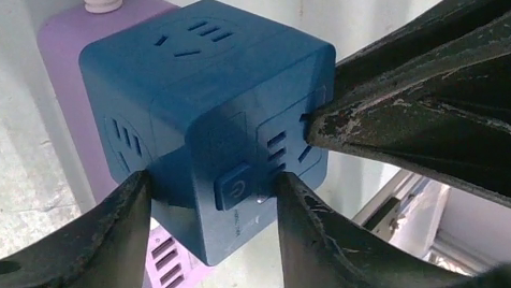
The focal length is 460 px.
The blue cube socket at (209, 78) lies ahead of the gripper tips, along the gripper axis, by 1.0 centimeters.
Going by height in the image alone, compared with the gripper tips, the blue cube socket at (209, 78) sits higher.
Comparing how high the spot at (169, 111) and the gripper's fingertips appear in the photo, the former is higher.
